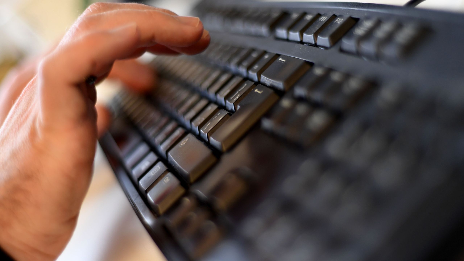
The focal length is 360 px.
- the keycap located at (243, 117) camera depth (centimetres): 14.7
